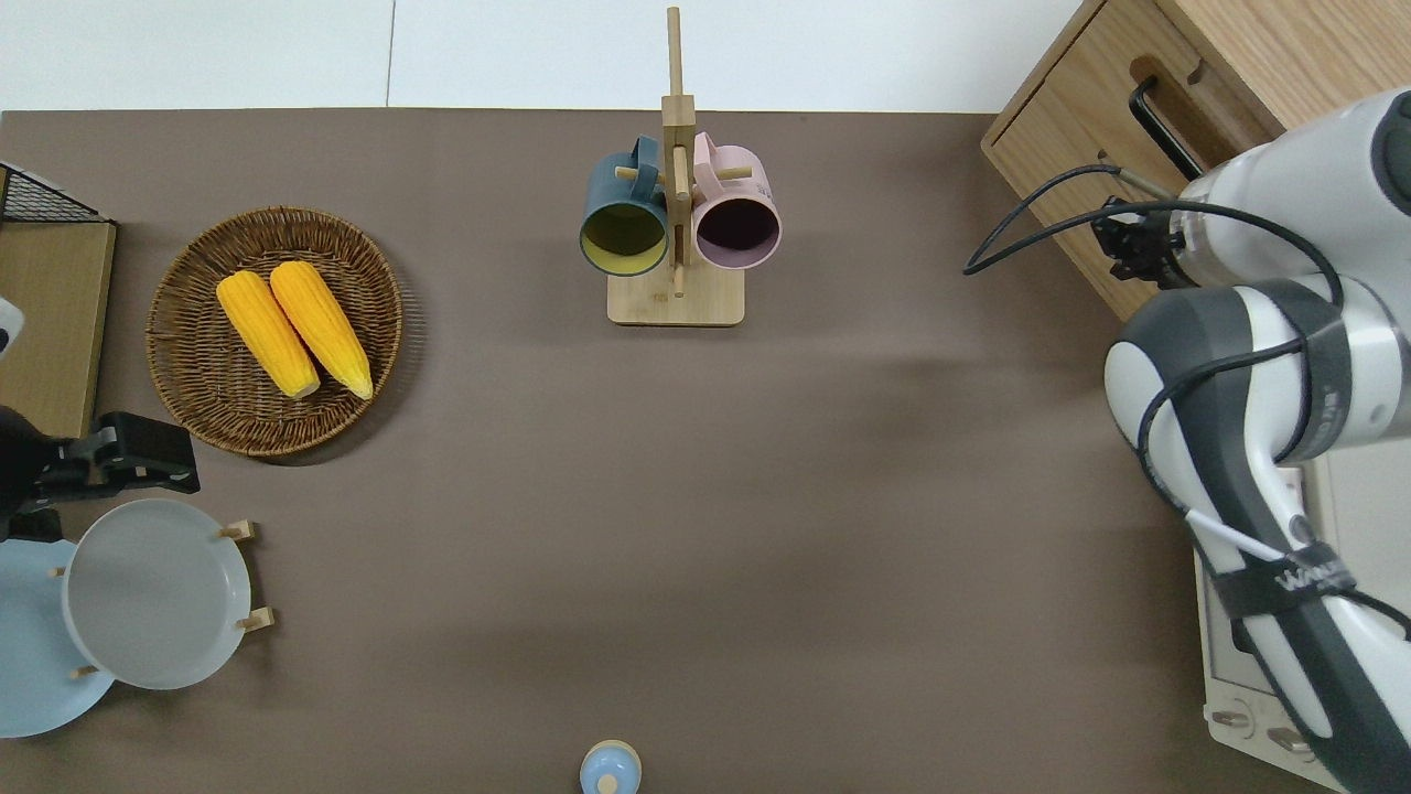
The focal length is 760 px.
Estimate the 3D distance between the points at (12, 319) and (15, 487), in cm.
9.2
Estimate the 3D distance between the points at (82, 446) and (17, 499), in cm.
4.1
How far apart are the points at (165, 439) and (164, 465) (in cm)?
2.2
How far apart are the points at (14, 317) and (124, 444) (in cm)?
9.2
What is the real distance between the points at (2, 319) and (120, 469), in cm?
13.2
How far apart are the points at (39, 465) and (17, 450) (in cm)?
1.5
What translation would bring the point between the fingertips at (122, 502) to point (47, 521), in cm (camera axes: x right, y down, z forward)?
-4.0, 1.1, -1.2
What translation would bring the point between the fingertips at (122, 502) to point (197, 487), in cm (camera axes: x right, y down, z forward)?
4.8, -0.9, 0.3
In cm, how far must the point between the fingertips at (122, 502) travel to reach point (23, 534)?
5.2
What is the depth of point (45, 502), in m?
0.42
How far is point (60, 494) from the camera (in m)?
0.43
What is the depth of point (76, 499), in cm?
43.9
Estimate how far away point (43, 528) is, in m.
0.49
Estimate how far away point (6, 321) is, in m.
0.35
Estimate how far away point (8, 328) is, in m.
0.36
